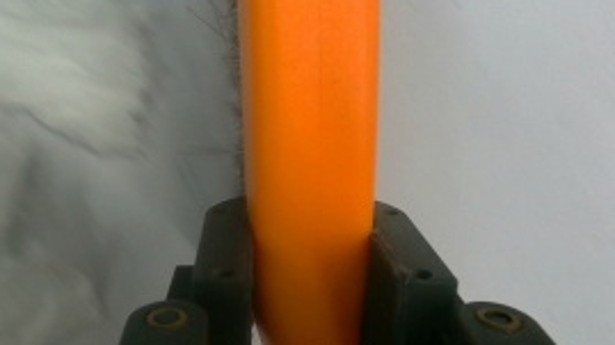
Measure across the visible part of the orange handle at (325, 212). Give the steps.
Actual size: about 2.1 cm
Endpoints: (250, 212), (371, 212)
Size in the image = 371 - 250 = 121 px
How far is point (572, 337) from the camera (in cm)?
18.7
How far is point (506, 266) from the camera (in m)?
0.18
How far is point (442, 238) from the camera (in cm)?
17.3
